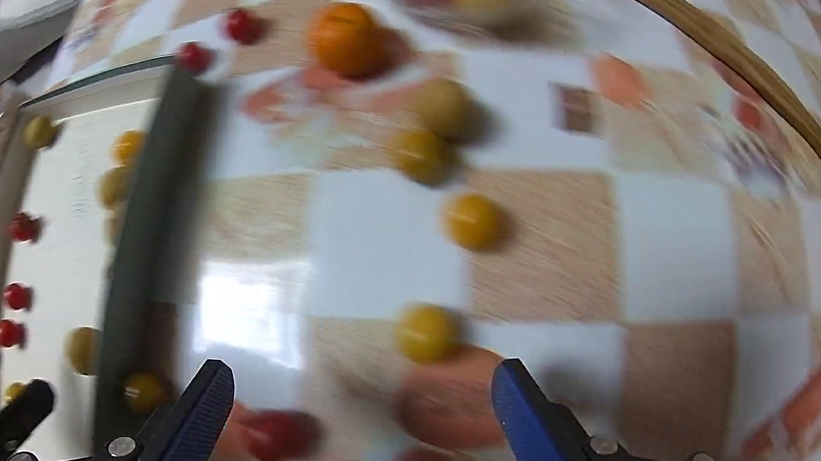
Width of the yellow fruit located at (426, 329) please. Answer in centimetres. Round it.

approximately 2 centimetres

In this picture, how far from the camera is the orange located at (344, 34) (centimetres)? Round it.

approximately 15 centimetres

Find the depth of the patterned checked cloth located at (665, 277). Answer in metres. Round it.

approximately 0.13 metres

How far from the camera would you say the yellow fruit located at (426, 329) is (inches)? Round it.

approximately 5 inches

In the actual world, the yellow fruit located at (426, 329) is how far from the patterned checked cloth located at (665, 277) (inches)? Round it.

approximately 4 inches

